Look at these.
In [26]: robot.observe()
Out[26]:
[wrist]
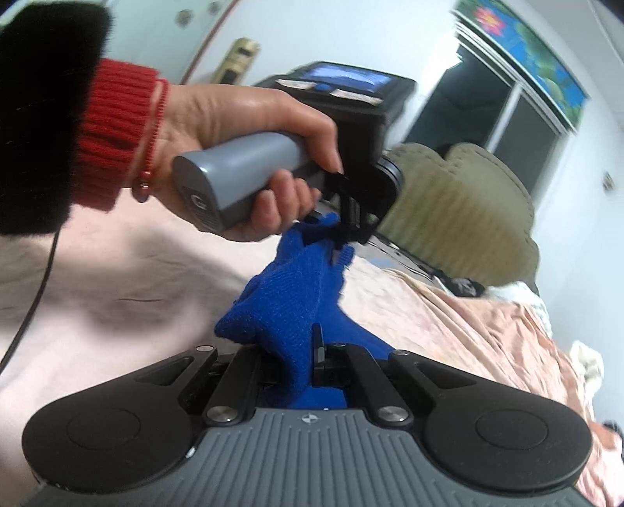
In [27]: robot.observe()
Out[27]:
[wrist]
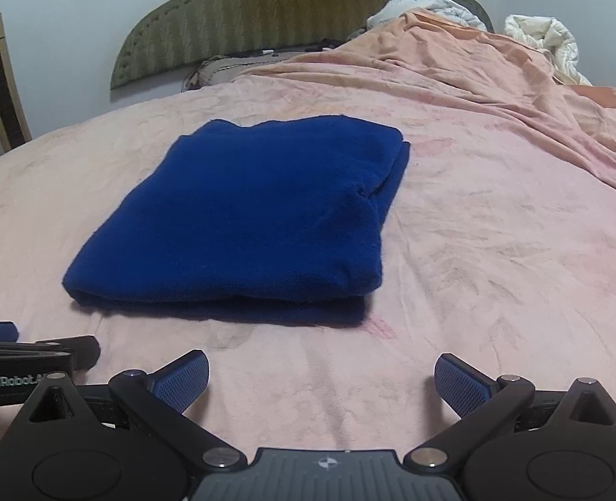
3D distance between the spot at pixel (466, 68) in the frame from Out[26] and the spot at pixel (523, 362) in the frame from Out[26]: 166 cm
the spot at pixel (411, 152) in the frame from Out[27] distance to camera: 34 cm
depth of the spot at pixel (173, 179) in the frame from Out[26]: 15 cm
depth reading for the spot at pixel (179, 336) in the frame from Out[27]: 19 cm
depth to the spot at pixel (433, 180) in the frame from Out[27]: 30 cm
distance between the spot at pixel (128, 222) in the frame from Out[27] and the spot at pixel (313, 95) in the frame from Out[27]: 40 cm
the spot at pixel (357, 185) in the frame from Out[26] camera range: 24 cm
